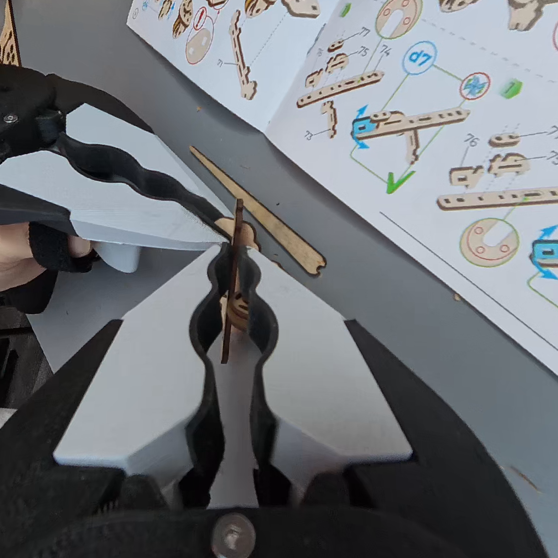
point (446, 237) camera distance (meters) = 0.13
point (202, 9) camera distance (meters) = 0.18
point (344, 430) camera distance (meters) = 0.07
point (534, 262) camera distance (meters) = 0.12
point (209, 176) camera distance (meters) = 0.19
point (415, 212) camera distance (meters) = 0.13
